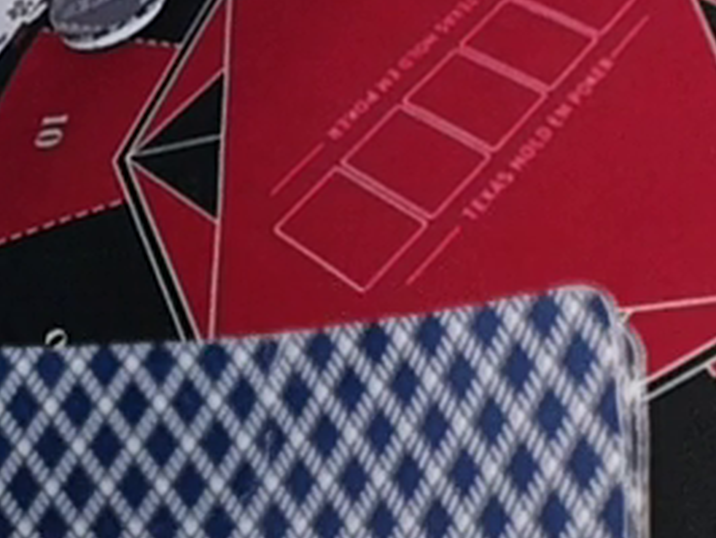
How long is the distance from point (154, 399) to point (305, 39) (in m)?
0.35

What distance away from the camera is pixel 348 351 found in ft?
0.20

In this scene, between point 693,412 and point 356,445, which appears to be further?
point 693,412

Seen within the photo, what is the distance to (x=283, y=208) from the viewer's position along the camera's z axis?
0.34m

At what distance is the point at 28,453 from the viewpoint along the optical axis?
5.9cm

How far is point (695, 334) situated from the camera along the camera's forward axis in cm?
28.3

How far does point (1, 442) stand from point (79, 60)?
388mm

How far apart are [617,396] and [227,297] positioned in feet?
0.90

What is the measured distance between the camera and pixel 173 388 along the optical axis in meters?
0.06

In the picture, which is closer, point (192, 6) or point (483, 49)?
point (483, 49)

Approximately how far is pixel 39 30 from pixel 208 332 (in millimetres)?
216

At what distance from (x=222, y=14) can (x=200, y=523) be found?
381 mm

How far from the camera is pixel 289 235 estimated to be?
334 millimetres

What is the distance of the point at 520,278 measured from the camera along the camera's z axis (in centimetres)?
30.6

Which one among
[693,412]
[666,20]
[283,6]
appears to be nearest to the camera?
[693,412]

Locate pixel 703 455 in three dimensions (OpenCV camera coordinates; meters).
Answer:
(0.106, 0.053, 0.262)

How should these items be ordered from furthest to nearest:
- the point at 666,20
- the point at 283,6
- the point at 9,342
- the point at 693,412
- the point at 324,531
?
1. the point at 283,6
2. the point at 666,20
3. the point at 9,342
4. the point at 693,412
5. the point at 324,531

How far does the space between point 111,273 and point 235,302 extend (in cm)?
5.5

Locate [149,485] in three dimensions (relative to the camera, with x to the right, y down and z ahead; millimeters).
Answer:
(-14, 15, 59)

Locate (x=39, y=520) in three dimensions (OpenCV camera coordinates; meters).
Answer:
(-0.022, 0.017, 0.059)

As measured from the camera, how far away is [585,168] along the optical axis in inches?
12.83

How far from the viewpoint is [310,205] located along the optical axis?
1.114ft

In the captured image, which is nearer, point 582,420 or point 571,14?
point 582,420
